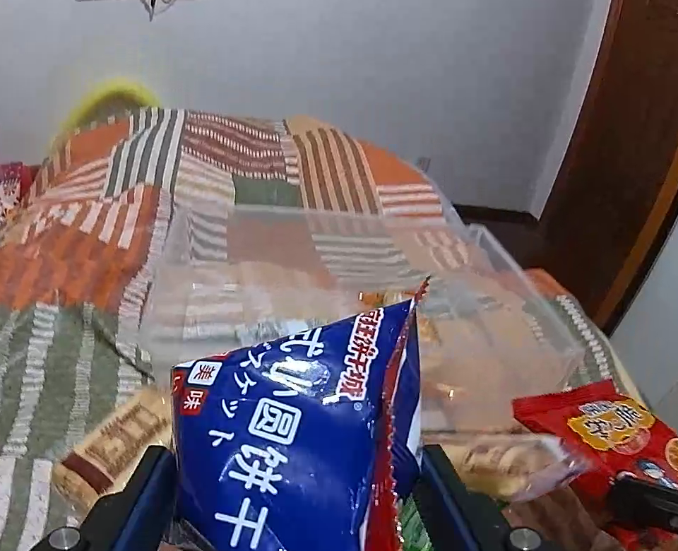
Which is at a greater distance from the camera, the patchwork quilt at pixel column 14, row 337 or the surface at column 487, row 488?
The patchwork quilt at pixel column 14, row 337
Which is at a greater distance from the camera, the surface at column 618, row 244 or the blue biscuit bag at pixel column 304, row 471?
The surface at column 618, row 244
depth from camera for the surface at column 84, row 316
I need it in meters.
~0.268 m
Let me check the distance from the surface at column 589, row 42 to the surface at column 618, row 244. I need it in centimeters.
~105.5 cm
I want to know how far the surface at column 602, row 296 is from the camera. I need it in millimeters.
~1859 mm
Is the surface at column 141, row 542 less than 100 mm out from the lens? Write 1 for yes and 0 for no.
1
